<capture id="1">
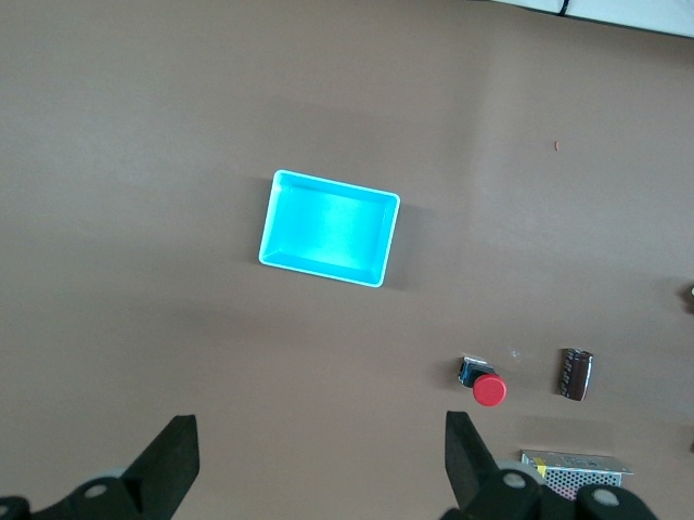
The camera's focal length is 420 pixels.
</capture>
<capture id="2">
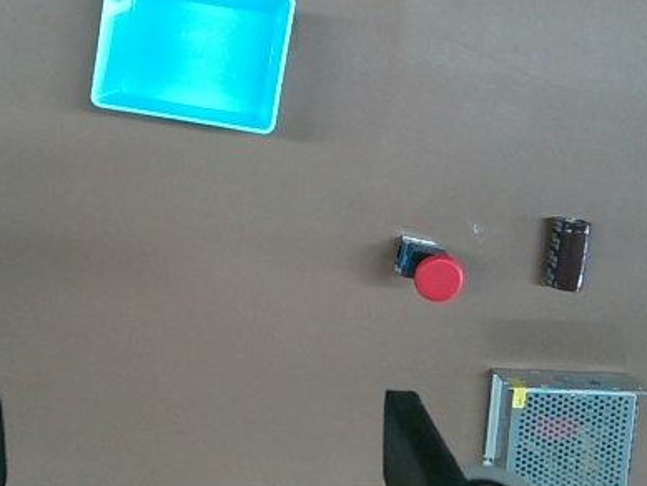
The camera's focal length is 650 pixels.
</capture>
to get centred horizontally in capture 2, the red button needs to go left.
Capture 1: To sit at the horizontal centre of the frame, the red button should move left.
